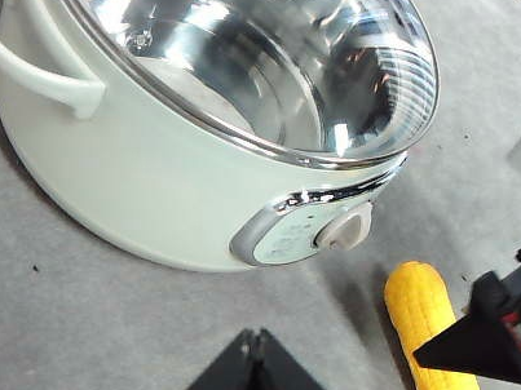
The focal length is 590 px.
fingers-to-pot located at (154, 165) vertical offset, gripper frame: up: 0.4 cm
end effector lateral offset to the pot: left: 4.7 cm
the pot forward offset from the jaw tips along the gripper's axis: 15.3 cm
